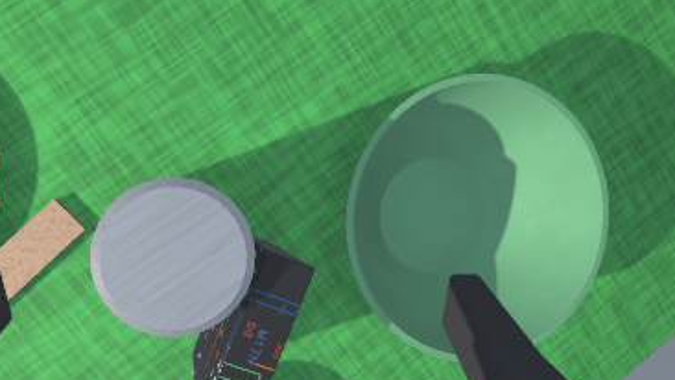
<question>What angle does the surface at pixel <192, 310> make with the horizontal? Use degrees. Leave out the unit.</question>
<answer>0</answer>
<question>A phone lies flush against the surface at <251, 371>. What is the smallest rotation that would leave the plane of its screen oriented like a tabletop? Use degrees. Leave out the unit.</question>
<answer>0</answer>
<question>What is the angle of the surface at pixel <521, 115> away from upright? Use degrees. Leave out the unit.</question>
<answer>27</answer>
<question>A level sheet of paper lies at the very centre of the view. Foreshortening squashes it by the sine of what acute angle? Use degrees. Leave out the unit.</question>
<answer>73</answer>
